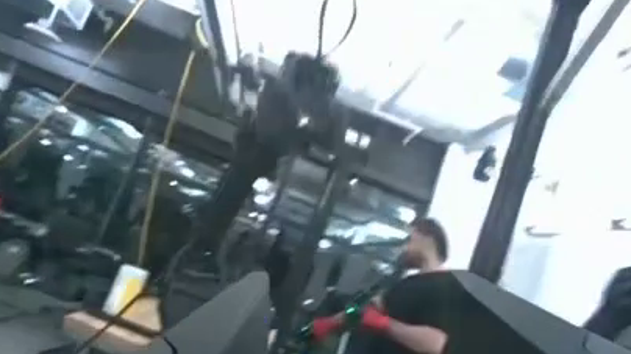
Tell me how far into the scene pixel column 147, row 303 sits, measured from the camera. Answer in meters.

around 2.25m

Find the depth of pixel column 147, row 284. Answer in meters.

around 2.12m

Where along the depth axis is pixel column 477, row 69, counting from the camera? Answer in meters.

around 3.91m

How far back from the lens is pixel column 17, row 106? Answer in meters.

around 4.80m

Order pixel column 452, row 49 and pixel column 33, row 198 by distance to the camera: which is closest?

pixel column 452, row 49

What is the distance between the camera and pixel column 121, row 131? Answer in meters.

around 4.87m

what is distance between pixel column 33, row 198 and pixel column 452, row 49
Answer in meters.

around 3.86m

